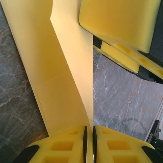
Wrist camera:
Q1. How big is the sideways gap from the hand to the paper located at <66, 95>, and which way?
A1. Estimate: 1.4 cm to the left.

Q2. How much up-down offset separates the paper located at <66, 95> from the TCP's approach line in the tool frame?
A2. About 3.2 cm up.

Q3. the depth at the paper located at <66, 95>?
A3. Looks like 7.5 cm.

